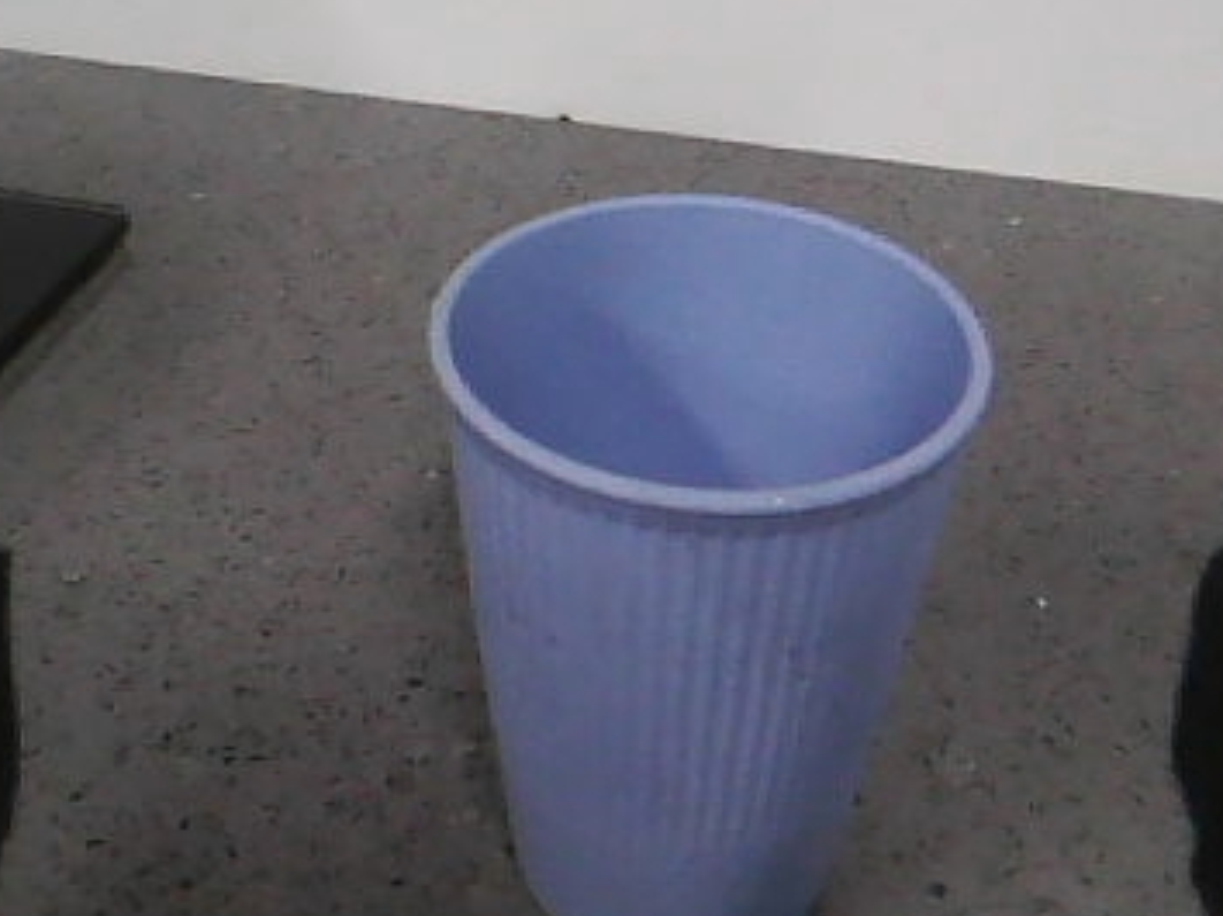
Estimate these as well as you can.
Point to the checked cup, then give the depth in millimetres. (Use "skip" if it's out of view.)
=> skip
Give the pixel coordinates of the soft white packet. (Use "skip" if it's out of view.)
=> skip
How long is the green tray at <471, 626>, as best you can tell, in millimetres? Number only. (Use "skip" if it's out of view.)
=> skip
